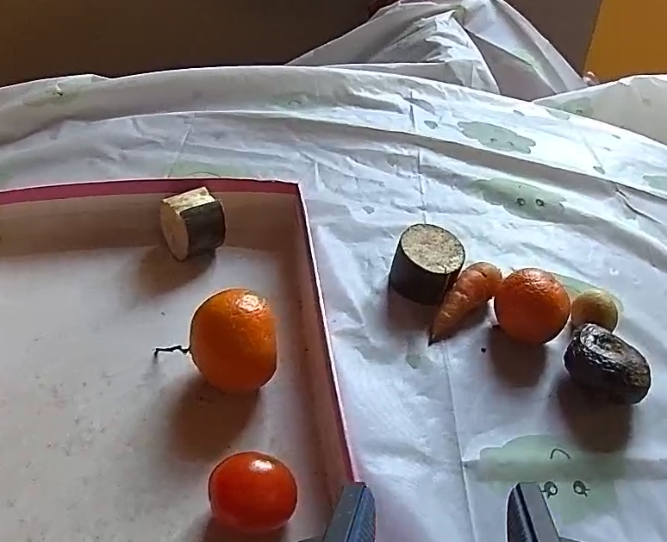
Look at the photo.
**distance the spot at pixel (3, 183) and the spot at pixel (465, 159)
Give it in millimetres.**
330 millimetres.

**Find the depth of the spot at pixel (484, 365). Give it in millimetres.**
239 millimetres.

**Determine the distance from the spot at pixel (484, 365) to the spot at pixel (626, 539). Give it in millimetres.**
105 millimetres.

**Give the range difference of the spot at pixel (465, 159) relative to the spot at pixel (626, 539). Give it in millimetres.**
209 millimetres.

